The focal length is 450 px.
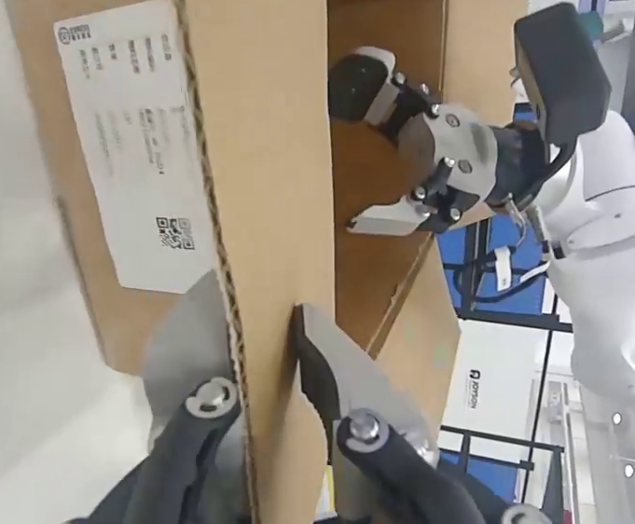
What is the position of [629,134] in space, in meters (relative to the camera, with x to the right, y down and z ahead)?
(0.250, -0.102, 0.358)

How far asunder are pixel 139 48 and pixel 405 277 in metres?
0.261

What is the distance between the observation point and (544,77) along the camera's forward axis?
0.236 metres

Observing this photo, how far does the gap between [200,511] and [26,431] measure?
0.204 m

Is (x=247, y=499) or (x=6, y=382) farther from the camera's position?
(x=6, y=382)

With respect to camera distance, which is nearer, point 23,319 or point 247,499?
point 247,499

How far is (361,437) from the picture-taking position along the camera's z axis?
0.274ft

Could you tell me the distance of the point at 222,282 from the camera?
0.317ft

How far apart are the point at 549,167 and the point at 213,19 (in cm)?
29.0

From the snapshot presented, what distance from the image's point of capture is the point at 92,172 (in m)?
0.224

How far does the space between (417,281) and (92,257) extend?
0.253 metres

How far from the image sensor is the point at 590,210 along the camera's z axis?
34.3cm

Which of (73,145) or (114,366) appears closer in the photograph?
(73,145)

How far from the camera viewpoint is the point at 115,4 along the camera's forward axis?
18.3 centimetres

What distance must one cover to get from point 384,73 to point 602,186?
0.622 feet

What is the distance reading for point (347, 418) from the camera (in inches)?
3.46

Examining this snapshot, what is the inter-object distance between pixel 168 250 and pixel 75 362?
0.097 metres

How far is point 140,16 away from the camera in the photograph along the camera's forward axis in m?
0.181

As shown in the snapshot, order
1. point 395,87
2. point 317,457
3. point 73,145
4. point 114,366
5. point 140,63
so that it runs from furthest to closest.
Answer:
point 395,87
point 114,366
point 73,145
point 140,63
point 317,457

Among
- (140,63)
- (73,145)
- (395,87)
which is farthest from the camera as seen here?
(395,87)

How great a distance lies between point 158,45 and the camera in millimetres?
184

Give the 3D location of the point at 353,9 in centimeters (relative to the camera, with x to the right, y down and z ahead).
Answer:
(3.3, -22.5, 41.9)

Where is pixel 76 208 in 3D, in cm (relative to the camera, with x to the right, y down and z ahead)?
(-12.7, -2.8, 23.8)
